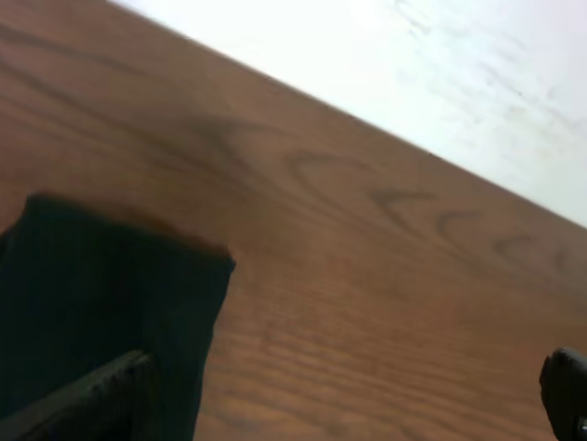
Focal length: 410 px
Align with the dark cloth at pixel (83, 289): left or right?

left

How far ahead, along the approach direction, is the dark cloth at pixel (83, 289) from the gripper fingers? Roughly is fine.

approx. 153 millimetres

